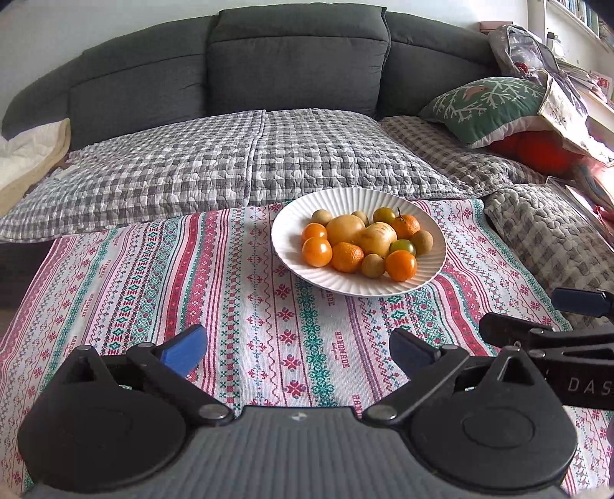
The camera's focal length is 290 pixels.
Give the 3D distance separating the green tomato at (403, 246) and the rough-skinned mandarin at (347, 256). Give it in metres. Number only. 0.067
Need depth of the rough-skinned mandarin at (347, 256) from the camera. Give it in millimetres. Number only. 311
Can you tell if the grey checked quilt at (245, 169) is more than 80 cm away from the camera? No.
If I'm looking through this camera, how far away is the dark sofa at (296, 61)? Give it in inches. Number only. 29.0
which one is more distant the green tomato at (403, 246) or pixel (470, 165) pixel (470, 165)
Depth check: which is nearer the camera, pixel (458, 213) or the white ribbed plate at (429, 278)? white ribbed plate at (429, 278)
